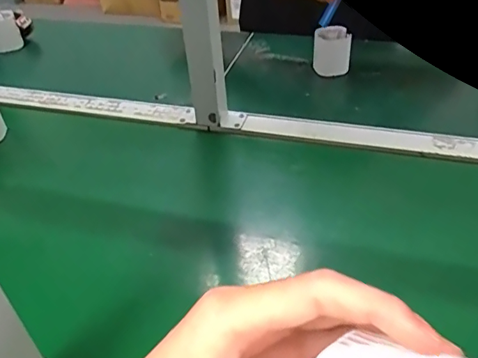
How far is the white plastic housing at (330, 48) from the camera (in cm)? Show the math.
Edge pixels: (332, 25), (332, 77)
True size ≈ 8.5 cm
Size in the image = 77 − 25 = 52 px
Focal length ≈ 480 px
Depth = focal length × true size ÷ size in the image = 480 × 8.5 ÷ 52 = 78.5 cm
